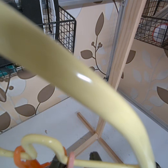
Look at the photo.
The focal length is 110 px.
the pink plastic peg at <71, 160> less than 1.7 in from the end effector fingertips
Yes.
